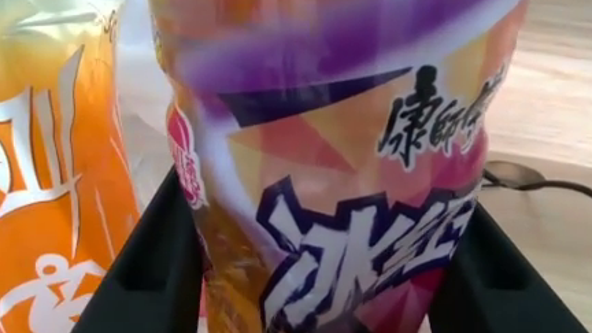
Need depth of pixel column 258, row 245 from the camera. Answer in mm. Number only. 78
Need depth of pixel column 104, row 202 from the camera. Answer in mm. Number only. 136
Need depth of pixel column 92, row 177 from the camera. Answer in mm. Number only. 129
